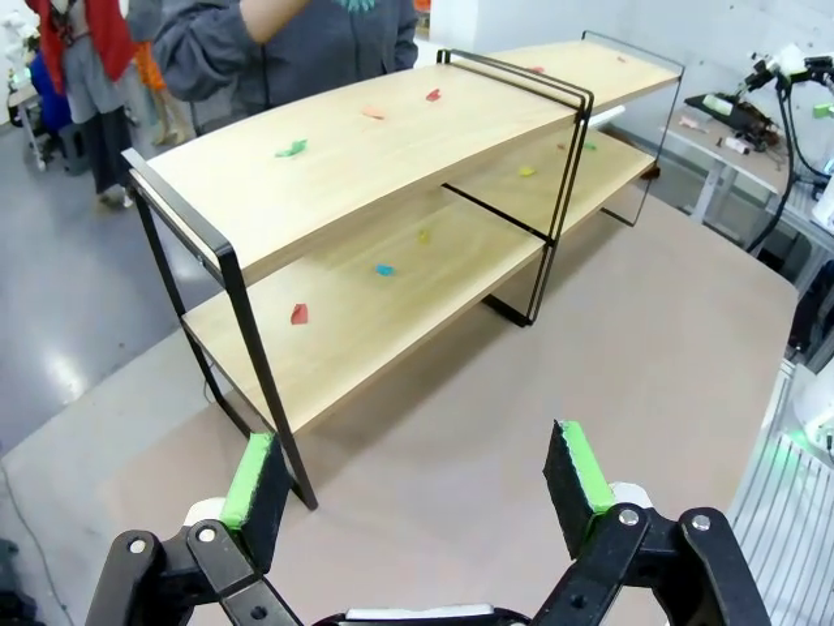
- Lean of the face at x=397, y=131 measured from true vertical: 89°
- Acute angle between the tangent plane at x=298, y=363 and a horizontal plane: 2°
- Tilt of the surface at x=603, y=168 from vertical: 89°
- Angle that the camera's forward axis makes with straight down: 43°
